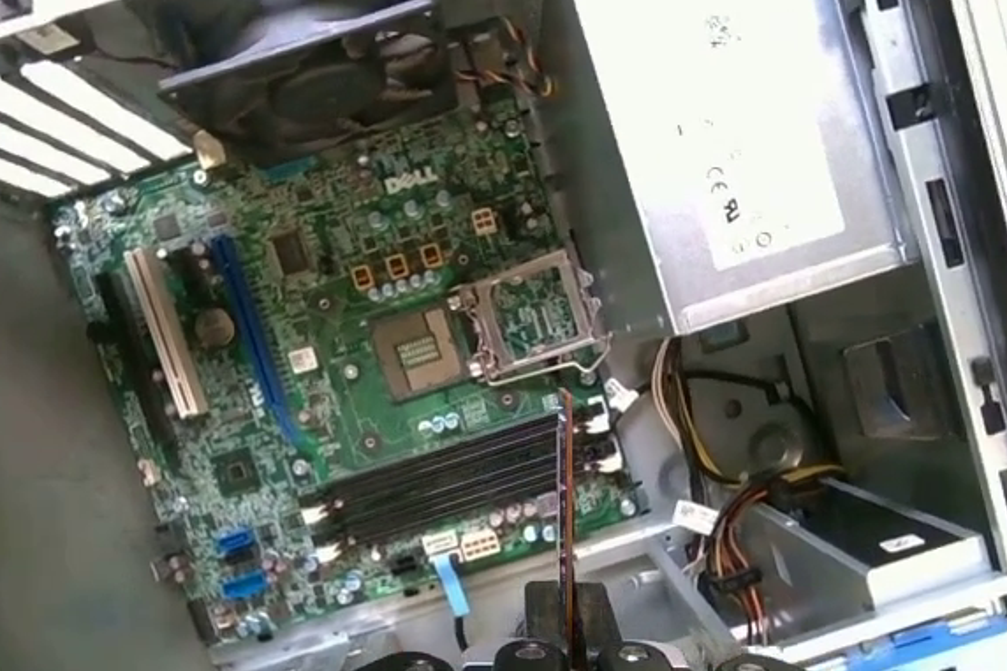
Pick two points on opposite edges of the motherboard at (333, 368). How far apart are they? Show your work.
True size ≈ 24.6 cm
Edges: (127, 430), (586, 294)
Size in the image = √((586 − 127)² + (430 − 294)²) = 479 px
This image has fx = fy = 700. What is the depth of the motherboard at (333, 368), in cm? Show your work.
Depth = focal length × true size ÷ size in the image = 700 × 24.6 ÷ 479 = 35.9 cm
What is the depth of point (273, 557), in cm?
36.5
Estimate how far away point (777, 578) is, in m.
0.323
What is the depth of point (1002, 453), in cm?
21.5
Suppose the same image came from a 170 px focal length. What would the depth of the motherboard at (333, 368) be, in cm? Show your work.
Depth = focal length × true size ÷ size in the image = 170 × 24.6 ÷ 479 = 8.7 cm
